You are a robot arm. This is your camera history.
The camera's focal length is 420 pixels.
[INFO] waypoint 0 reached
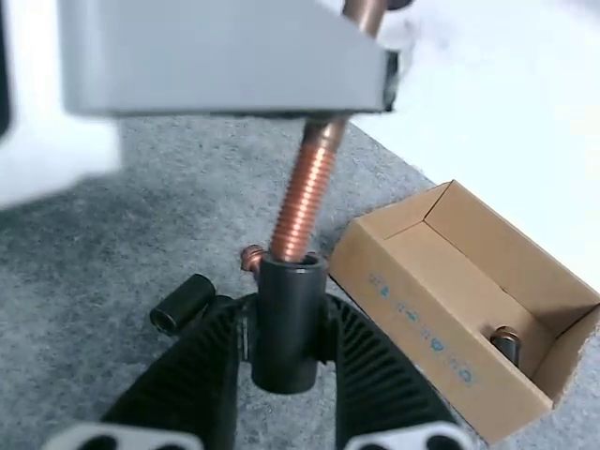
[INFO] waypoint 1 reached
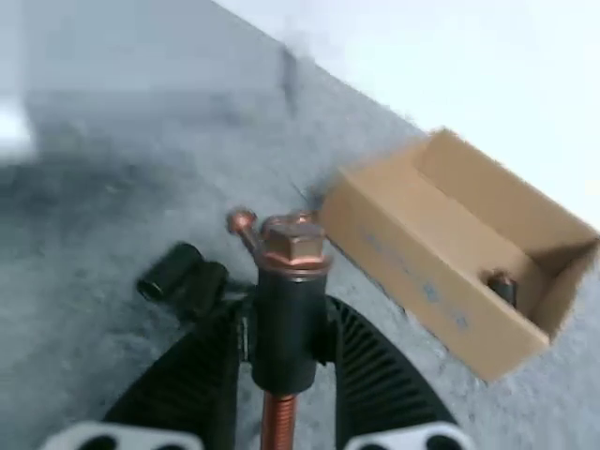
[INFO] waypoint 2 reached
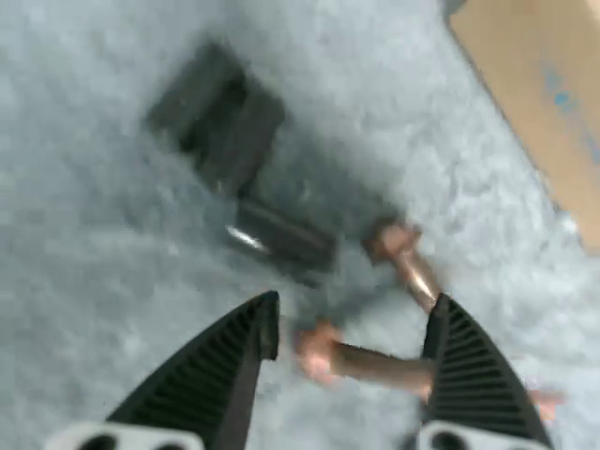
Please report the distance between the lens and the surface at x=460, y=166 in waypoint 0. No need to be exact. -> The depth is 18 inches.
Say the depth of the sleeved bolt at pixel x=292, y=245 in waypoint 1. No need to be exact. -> The camera is 4 inches from the sleeved bolt at pixel x=292, y=245 in waypoint 1.
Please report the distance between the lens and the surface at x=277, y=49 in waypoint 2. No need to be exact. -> Close to 6 inches.
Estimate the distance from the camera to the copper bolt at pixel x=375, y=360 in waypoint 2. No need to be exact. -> The depth is 5 inches.
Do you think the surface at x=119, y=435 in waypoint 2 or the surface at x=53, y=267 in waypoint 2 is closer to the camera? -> I'd say the surface at x=119, y=435 in waypoint 2.
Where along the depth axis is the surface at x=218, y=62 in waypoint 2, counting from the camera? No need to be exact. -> Its depth is about 5 inches.
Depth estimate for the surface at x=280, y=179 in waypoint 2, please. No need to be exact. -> About 6 inches.
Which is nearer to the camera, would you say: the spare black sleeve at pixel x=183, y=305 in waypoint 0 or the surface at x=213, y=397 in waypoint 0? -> The surface at x=213, y=397 in waypoint 0 is nearer the lens.
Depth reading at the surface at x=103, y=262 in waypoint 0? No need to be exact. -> I'd say 10 inches.
